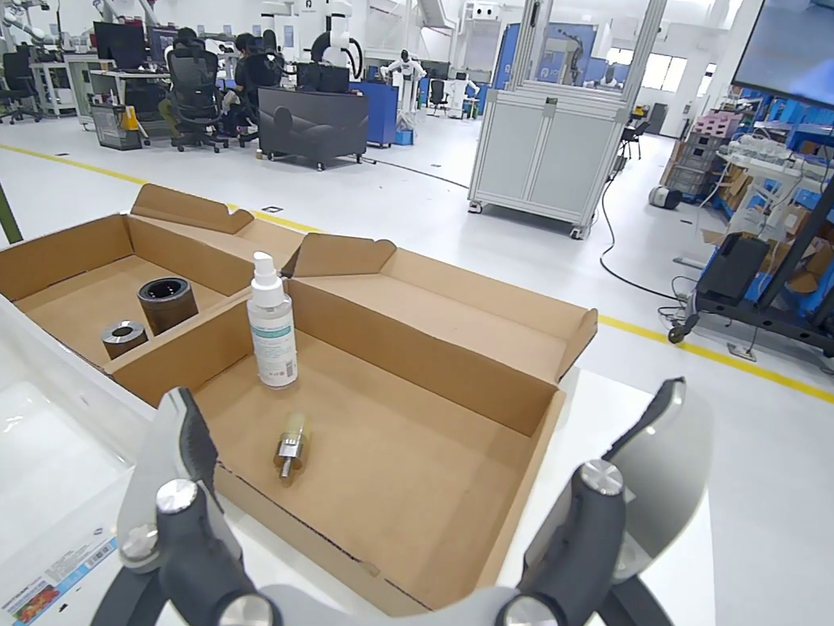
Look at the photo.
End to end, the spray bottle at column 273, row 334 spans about 13.9 centimeters.
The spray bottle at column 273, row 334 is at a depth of 37.3 centimeters.
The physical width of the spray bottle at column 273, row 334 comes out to 4.1 centimeters.
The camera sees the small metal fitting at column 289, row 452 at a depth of 32.6 centimeters.
